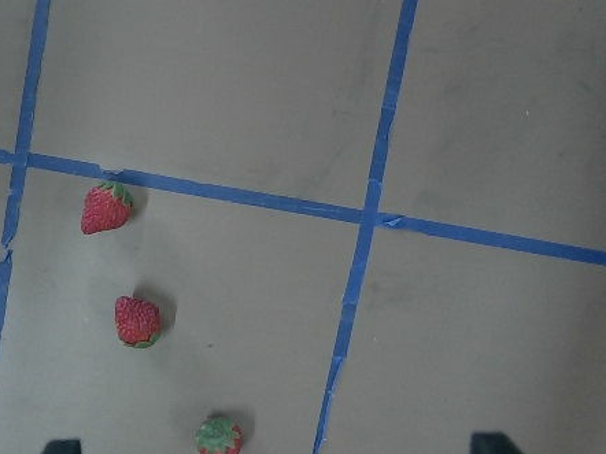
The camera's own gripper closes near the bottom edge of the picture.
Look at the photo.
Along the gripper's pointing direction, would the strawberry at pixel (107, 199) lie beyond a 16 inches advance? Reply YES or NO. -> NO
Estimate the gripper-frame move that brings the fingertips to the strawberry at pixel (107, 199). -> Left by 3.5 inches, then up by 1.8 inches, then forward by 10.1 inches
